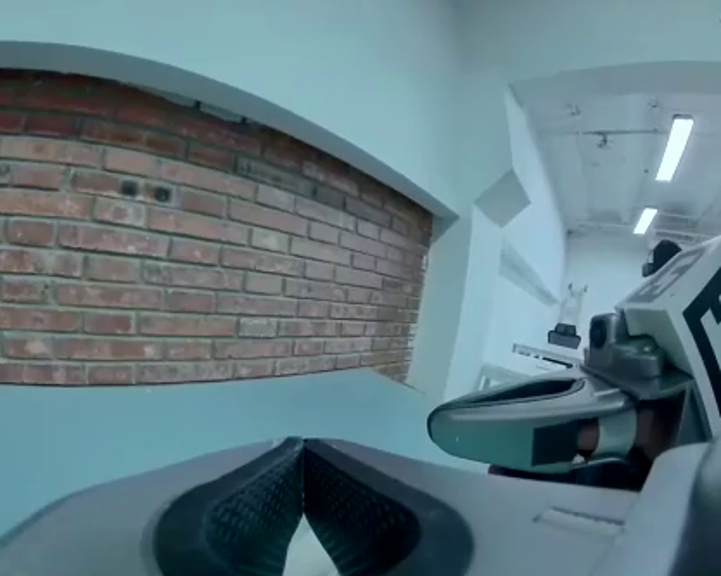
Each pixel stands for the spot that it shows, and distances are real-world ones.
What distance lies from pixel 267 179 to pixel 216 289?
31.2cm

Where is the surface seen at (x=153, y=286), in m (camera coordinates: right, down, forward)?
(-0.431, -0.012, 0.436)

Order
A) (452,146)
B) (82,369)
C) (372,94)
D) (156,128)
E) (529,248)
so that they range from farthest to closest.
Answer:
(529,248), (452,146), (372,94), (156,128), (82,369)

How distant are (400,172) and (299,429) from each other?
75.5 centimetres

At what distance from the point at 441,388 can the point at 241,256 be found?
37.09 inches

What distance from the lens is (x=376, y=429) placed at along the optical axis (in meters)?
0.520

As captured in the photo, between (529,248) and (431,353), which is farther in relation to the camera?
(529,248)

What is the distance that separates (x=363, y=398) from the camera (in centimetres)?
67.4

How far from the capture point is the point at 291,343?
0.712 metres

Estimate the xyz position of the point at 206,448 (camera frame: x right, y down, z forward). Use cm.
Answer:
(-23.4, 25.7, 31.7)

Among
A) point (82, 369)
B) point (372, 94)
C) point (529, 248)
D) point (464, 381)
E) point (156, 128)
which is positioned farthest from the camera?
point (529, 248)

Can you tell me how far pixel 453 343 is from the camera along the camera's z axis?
1.072 metres

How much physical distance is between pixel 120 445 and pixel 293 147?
0.779m

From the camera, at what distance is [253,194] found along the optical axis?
0.594 metres

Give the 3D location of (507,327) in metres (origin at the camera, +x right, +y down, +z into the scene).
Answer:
(1.397, 0.350, 2.389)

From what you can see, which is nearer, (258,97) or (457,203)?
(258,97)

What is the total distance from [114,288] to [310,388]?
0.541 metres

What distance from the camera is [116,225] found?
0.373 meters

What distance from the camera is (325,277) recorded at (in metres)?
0.784

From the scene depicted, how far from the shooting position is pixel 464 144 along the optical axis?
1.085m

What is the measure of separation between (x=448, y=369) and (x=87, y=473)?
3.782 ft

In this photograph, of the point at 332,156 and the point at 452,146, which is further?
the point at 452,146

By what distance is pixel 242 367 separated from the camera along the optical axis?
0.605 metres
